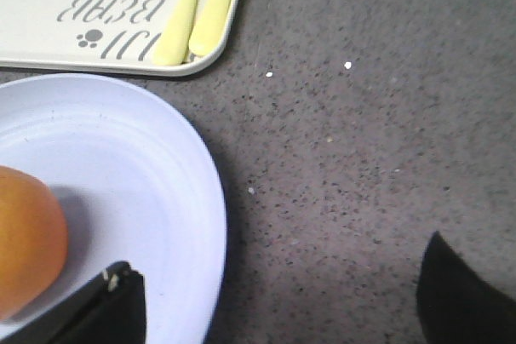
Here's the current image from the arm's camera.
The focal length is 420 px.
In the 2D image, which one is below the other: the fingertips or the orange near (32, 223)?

the fingertips

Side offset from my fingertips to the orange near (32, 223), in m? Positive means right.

-0.113

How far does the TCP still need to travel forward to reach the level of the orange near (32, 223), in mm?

76

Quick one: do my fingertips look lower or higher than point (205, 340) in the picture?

higher

